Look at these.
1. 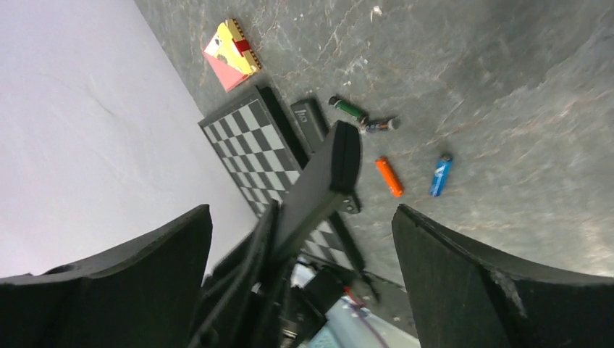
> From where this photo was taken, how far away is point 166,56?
68.3 cm.
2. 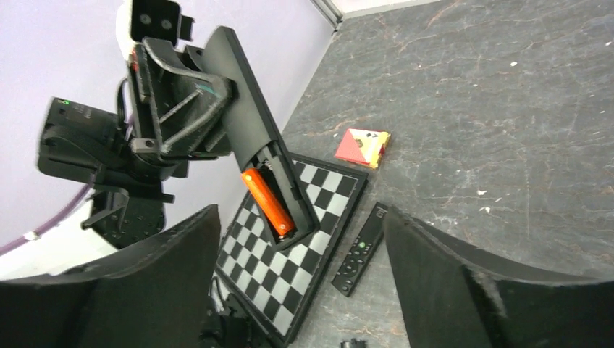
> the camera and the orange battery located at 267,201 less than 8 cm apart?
No.
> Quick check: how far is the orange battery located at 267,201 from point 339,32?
74.7 cm.
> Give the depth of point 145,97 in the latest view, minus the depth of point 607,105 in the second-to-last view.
8.3 cm.
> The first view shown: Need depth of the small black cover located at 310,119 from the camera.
34.7 cm.
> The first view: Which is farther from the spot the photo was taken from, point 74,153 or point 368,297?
Point 74,153.
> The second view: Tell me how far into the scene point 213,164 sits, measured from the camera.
79.2 cm.
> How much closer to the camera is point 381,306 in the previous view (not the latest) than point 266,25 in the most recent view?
27.1 cm.
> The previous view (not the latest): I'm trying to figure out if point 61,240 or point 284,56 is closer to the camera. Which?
Point 284,56.
